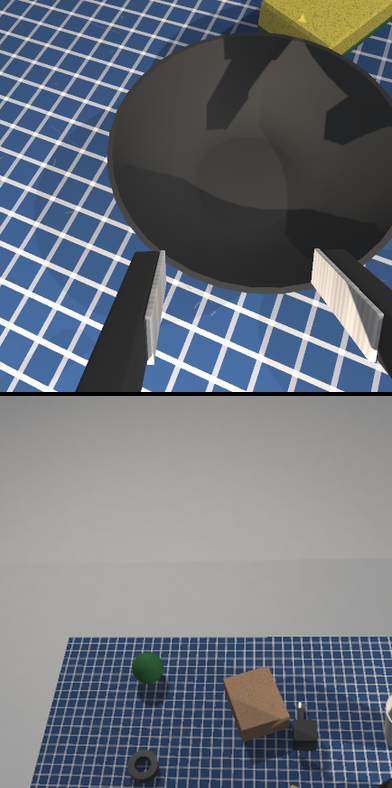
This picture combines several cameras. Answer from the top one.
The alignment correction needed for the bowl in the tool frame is 0.032 metres to the right and 0.021 metres up.
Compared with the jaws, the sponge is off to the right.
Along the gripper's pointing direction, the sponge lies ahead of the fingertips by 0.172 metres.
